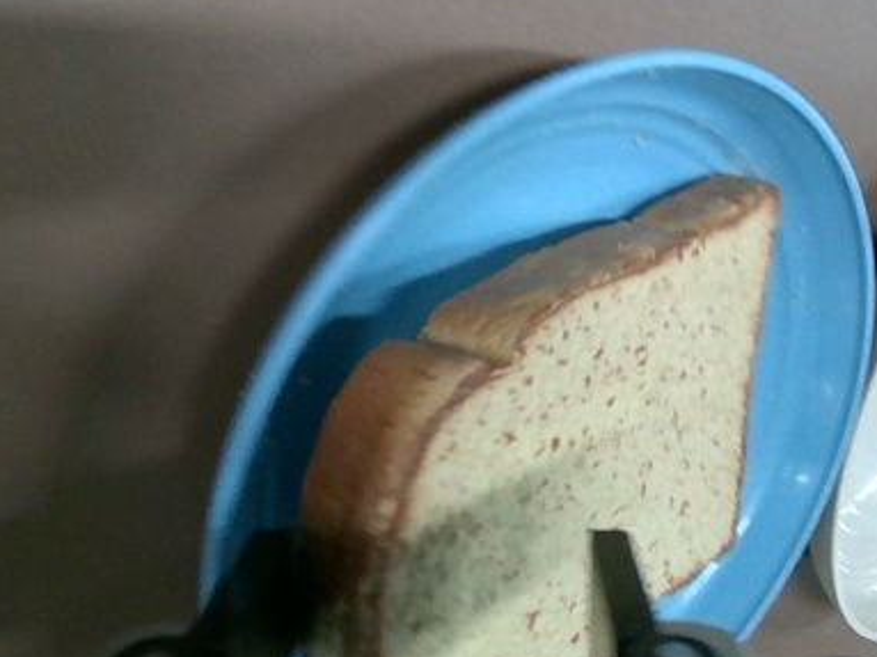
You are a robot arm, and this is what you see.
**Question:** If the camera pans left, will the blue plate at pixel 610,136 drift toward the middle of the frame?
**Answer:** no

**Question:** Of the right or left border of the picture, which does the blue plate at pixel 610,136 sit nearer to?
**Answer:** right

